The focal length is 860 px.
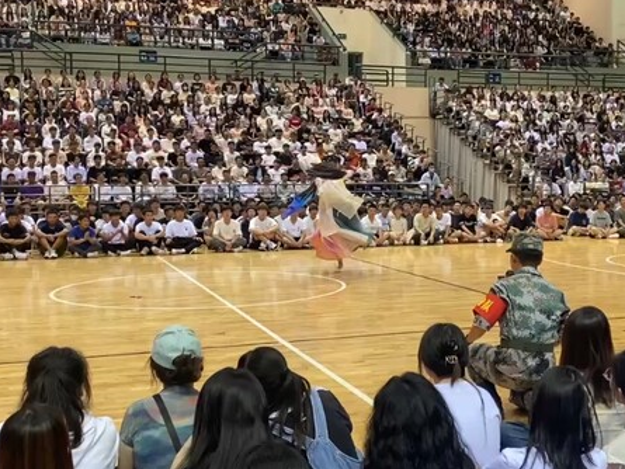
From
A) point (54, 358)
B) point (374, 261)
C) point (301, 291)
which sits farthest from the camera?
point (374, 261)

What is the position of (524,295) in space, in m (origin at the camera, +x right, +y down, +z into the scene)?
(1.22, 0.35, 4.87)

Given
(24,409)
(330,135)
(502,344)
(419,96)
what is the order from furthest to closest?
1. (419,96)
2. (330,135)
3. (502,344)
4. (24,409)

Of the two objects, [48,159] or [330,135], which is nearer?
[48,159]

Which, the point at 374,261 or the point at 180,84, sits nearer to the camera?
the point at 374,261

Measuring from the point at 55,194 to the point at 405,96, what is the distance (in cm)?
1221

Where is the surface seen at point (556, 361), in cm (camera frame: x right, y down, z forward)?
(160, 83, 550)

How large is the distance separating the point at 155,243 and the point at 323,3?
1714 cm

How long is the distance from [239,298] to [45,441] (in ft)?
25.4

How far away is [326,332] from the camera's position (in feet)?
25.3

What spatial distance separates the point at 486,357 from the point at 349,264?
8.78 m

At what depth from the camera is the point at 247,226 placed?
16837 mm

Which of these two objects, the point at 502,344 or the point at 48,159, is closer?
the point at 502,344

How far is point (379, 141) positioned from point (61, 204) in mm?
8861

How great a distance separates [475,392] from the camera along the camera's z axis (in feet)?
11.2

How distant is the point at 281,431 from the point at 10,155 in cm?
1737

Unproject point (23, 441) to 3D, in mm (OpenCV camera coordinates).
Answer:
(-741, 533, 2267)

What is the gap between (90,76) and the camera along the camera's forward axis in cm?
2477

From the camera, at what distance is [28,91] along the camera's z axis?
21.4 metres

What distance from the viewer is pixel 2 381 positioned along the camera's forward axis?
6.23m

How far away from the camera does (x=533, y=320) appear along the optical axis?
4.80 meters

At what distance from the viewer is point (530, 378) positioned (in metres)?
4.82

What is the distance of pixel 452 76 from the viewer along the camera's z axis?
28.6 m
